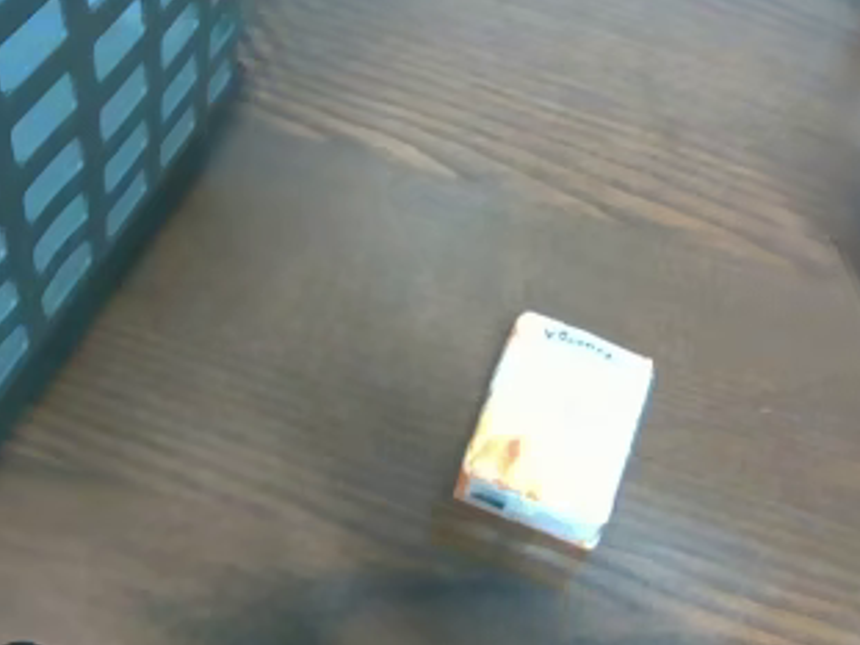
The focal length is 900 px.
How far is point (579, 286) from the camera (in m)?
0.376
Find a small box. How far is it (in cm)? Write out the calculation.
Location: (559, 422)
Edges: (522, 524), (591, 336)
Span in pixels = √((591 - 522)² + (524 - 336)²) = 200 px
True span ≈ 7.3 cm
Distance = focal length × true span / span in pixels = 900 × 7.3 / 200 = 32.9 cm
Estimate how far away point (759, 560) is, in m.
0.326
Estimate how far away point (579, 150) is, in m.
0.419
